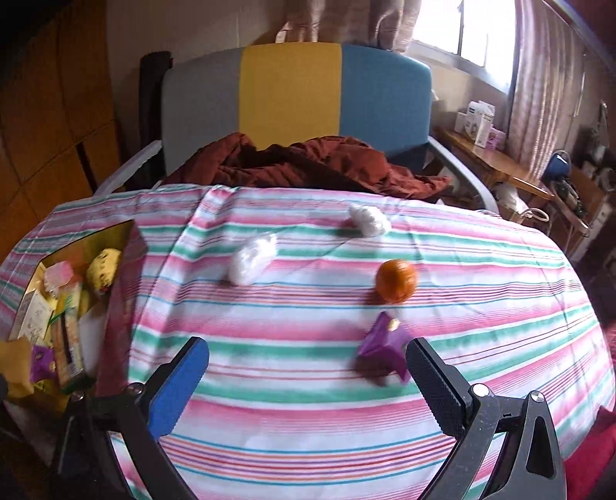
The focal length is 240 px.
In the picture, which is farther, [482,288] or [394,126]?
[394,126]

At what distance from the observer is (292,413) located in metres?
0.173

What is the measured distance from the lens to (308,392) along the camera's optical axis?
0.614ft

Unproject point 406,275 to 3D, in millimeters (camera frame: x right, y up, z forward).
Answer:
(103, -6, 232)

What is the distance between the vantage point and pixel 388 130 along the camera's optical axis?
74.0 centimetres

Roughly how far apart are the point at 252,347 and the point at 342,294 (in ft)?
0.371

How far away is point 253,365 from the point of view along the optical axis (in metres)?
0.200

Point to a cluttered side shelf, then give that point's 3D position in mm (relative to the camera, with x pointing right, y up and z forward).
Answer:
[492, 157], at (814, 488, 709)

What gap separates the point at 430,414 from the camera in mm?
169

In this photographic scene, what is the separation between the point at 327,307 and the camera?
0.249 meters

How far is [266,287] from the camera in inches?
10.26

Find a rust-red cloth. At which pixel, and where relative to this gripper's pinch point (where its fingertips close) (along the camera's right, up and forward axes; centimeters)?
(308, 161), offset (0.1, 26.5, 33.8)

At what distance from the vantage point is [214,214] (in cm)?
36.2

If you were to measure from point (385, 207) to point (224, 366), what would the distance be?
34.4cm

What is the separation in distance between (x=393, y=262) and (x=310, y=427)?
0.603 feet

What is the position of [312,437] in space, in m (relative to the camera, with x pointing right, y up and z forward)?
(0.005, -0.138, 0.159)

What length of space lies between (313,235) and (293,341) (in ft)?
0.511

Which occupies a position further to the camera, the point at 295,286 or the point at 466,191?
the point at 466,191

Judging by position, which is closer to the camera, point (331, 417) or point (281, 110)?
point (331, 417)

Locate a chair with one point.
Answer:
(288,92)
